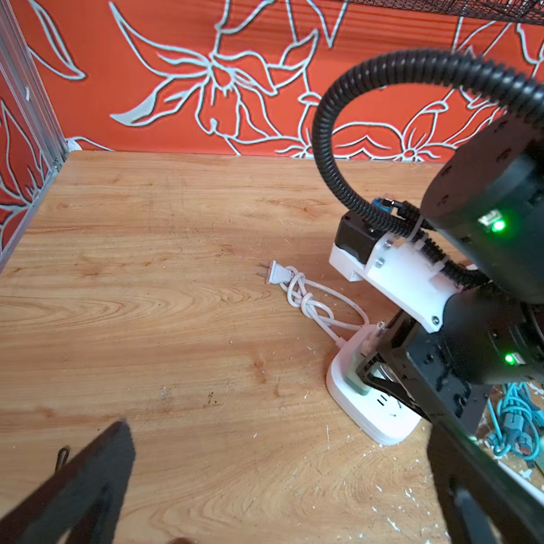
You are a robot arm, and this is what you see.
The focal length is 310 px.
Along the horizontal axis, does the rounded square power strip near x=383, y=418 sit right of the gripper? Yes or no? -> yes
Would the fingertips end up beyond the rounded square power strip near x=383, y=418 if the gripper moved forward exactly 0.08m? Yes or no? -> no
